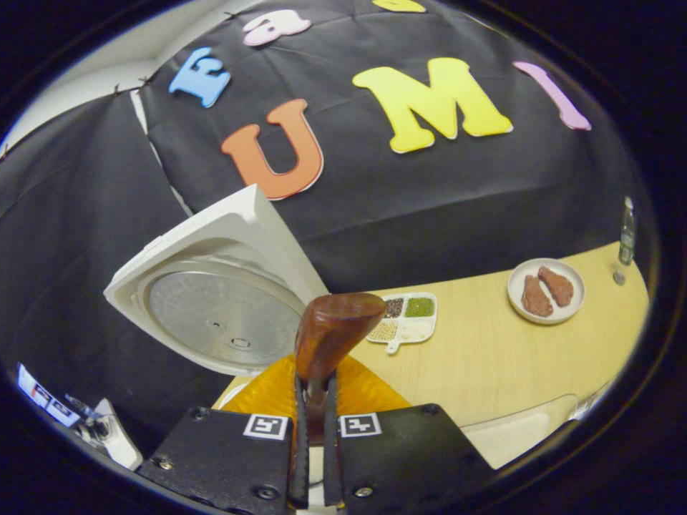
**Question:** Point to the white divided tray, then give the depth in cm.
**Answer:** (406, 318), 49 cm

**Question:** Any idea how far the spot at pixel (137, 174) is from the spot at pixel (325, 229) in cm? Round it.
**Answer:** 73

**Question:** distance from camera to the spot at pixel (312, 329) in cm? Round it.
**Answer:** 8

